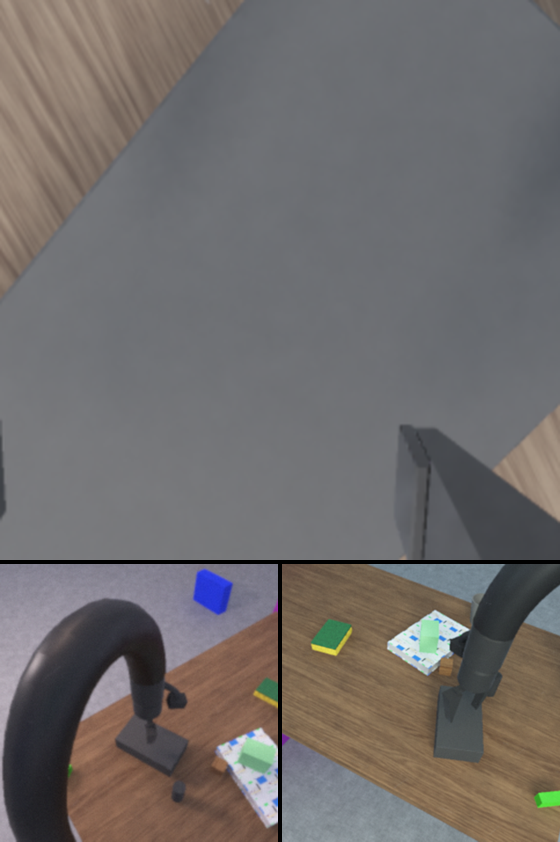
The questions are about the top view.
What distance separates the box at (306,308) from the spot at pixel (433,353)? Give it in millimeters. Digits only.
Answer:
26
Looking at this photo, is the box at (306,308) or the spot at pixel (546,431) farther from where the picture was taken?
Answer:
spot at pixel (546,431)
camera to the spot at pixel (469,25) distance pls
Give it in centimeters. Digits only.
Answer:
13.2
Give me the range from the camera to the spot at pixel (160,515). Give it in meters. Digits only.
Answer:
0.153
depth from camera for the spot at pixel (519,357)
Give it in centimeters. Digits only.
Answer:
14.5
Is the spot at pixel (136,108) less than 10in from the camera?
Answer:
yes
